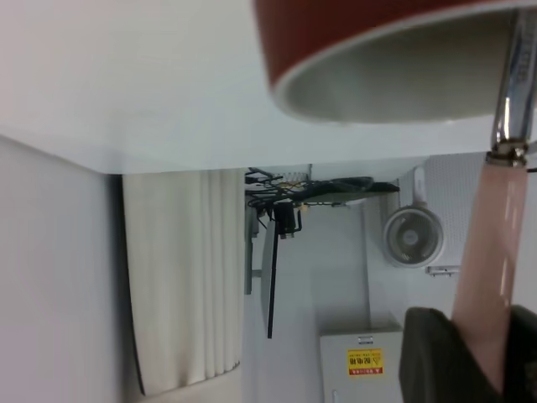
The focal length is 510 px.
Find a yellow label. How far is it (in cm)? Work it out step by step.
Location: (364, 361)
Opposite edges: (347, 363), (382, 361)
Size in the image = sqrt((382 - 347)^2 + (363 - 361)^2) = 35 px
True size: about 16.1 cm
Depth = focal length * true size / size in the image = 510 * 16.1 / 35 = 234.6 cm
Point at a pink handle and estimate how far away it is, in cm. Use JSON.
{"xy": [482, 310], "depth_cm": 11.3}
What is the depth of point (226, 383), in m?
0.89
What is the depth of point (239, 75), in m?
0.35
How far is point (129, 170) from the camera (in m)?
0.70
